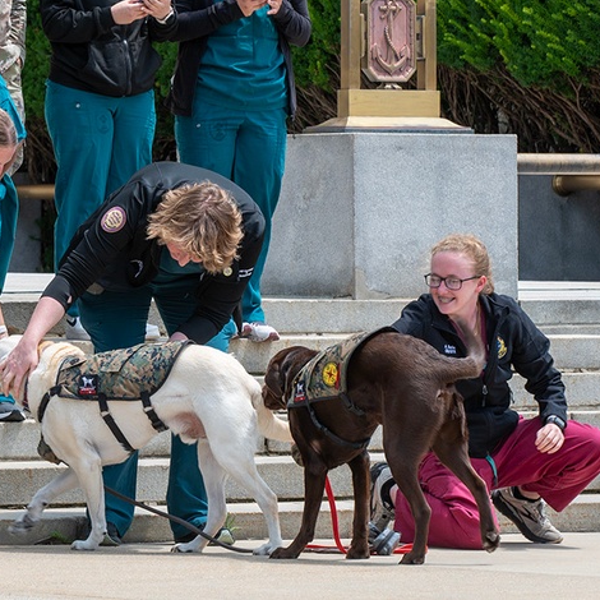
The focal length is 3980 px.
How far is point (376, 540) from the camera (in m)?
14.414
